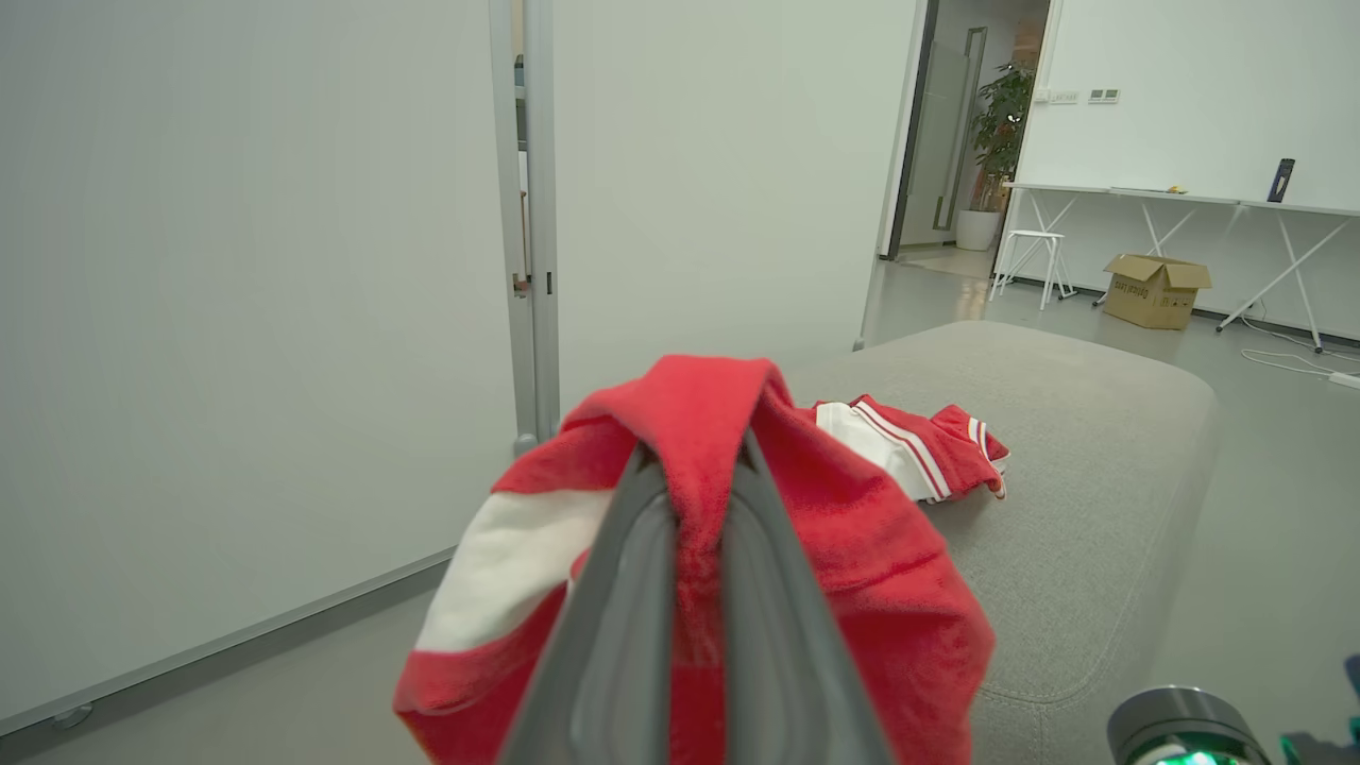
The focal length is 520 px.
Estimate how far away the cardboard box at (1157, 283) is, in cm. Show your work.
Actual span ≈ 35.0 cm
Endpoints: (1152, 327), (1161, 257)
Span in the image = √((1161 − 1152)² + (327 − 257)²) = 71 px
Depth = focal length × actual span / span in the image = 520 × 35.0 / 71 = 256.3 cm
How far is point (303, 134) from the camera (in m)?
0.562
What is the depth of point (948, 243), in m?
4.857
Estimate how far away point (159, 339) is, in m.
0.527
